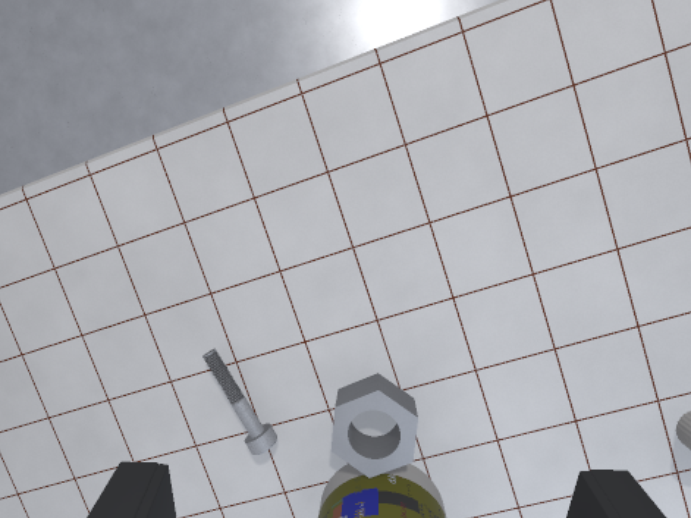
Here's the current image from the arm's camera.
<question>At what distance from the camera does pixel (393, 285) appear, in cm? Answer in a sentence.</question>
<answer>In camera coordinates, pixel (393, 285) has a depth of 22.5 cm.</answer>
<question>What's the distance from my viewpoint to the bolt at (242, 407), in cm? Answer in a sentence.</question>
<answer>The estimated depth of the bolt at (242, 407) from the camera is 22.8 cm.</answer>
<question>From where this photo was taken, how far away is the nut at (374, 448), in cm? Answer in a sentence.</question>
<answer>Looking through the camera, the nut at (374, 448) is about 22.6 cm away.</answer>
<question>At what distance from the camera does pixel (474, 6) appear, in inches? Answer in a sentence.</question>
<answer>Pixel (474, 6) lies at roughly 41.6 in from the camera.</answer>
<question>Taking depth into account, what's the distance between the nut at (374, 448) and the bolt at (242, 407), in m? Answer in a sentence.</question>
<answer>The actual distance between the nut at (374, 448) and the bolt at (242, 407) is close to 0.068 m.</answer>
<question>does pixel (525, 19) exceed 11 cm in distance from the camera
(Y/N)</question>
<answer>Y</answer>
